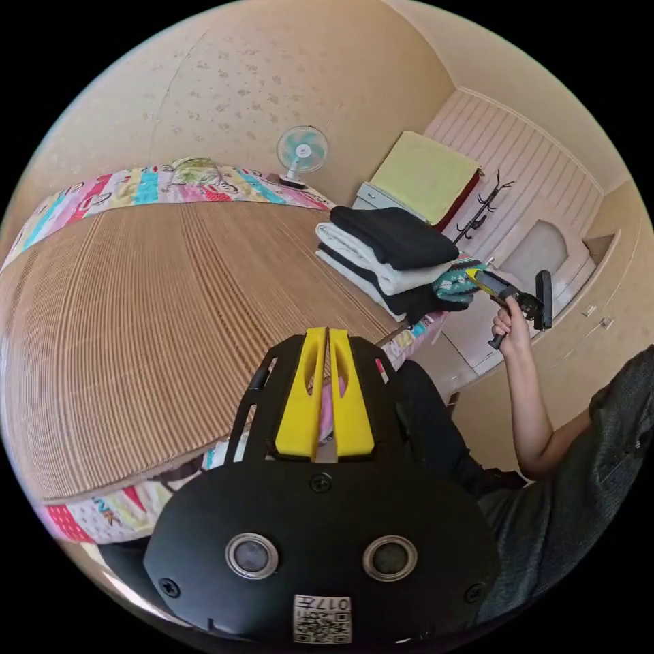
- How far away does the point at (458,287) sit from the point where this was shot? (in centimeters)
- About 52.8cm
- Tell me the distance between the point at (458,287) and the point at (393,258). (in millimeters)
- About 295mm
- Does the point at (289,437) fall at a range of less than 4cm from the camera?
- No
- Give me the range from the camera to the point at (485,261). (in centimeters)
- About 145.3cm
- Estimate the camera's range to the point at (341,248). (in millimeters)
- About 496mm
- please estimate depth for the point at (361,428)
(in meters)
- About 0.067m
